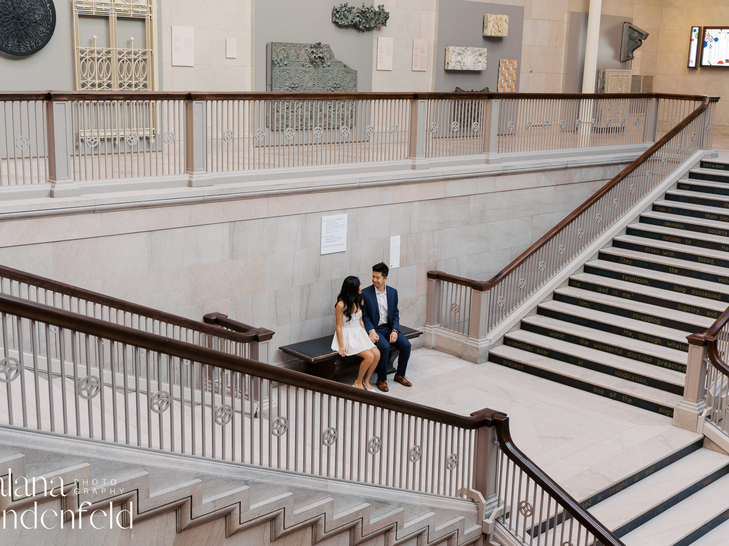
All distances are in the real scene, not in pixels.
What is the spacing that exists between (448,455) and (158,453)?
337 cm

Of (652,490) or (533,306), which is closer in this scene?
(652,490)

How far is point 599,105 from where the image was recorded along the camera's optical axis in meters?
13.5

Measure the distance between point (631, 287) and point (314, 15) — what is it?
7.05 metres

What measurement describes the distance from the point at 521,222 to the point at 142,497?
9.40 m

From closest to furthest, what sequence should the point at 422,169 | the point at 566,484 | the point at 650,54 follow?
the point at 566,484
the point at 422,169
the point at 650,54

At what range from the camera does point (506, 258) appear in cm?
1289

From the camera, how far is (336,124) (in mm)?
10813

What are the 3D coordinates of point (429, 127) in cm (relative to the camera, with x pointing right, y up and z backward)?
(93, 208, -1121)

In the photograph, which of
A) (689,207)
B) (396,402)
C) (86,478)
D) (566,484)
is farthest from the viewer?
(689,207)

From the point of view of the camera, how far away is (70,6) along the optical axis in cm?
1077

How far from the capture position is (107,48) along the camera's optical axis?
1120cm

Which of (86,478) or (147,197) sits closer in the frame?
(86,478)

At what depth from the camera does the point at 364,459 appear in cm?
746

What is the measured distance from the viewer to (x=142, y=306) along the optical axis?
7.09 m

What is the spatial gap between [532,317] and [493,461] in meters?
5.39

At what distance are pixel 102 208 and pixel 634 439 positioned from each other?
6.38 meters

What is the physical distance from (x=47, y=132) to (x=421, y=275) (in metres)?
5.79

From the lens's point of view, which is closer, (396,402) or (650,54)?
(396,402)

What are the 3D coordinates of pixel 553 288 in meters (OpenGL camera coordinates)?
(3.00, -0.25, -12.42)

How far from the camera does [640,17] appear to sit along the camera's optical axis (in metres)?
21.1

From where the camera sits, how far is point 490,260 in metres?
12.6

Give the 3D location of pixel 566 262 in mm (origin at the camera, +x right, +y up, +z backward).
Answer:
(3298, 176, -12780)
